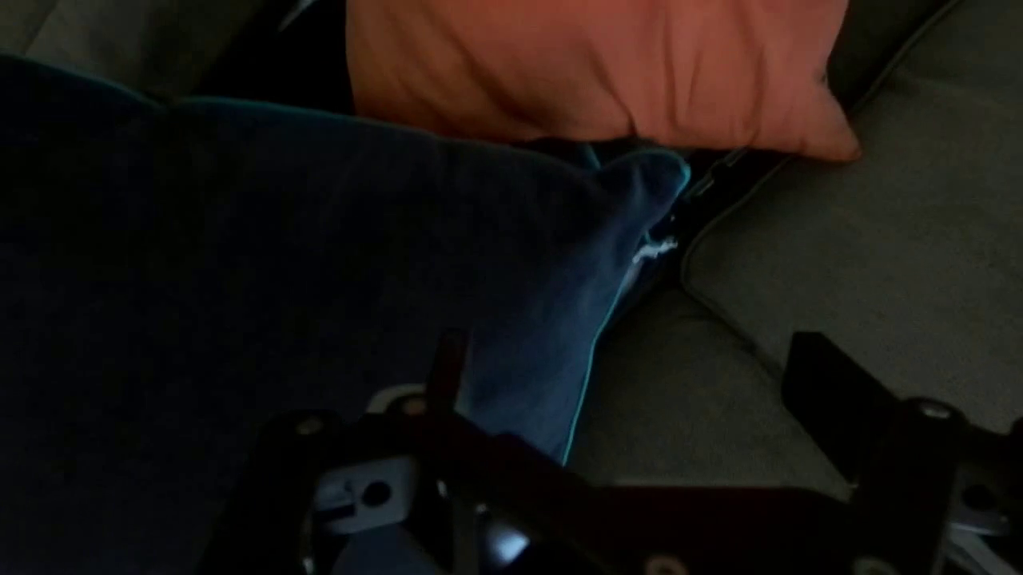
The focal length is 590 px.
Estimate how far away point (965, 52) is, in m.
0.437
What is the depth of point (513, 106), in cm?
36.9
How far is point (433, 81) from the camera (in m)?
0.347
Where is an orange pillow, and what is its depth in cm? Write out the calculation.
Location: (683, 73)
Edges: (352, 80), (823, 80)
Apparent span = 823 − 352 = 471 px
Physical span ≈ 31.5 cm
Distance from the camera = focal length × physical span / apparent span = 590 × 31.5 / 471 = 39.5 cm
